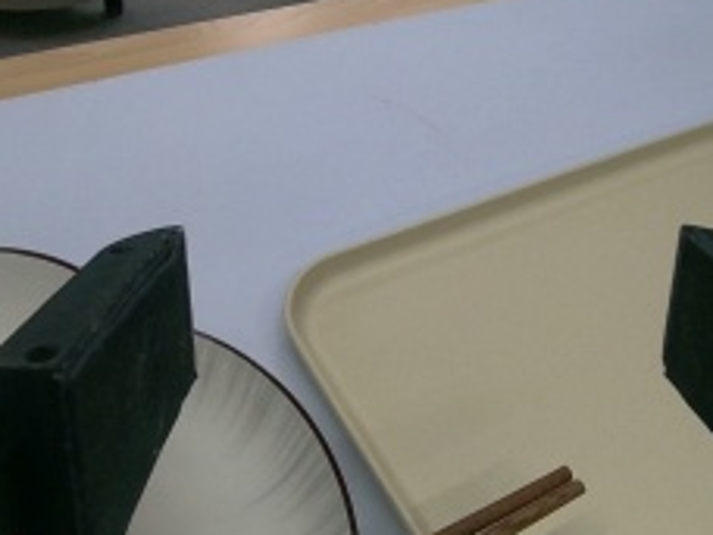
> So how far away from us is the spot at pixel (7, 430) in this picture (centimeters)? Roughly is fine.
That's 7 centimeters.
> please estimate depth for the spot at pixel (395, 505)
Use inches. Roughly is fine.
Looks like 8 inches.
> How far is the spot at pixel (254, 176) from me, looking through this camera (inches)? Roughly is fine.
14 inches.
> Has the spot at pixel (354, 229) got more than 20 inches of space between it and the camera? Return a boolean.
False
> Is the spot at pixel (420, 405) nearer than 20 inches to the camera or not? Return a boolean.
True
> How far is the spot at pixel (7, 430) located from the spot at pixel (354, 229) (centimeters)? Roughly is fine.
Approximately 26 centimeters.
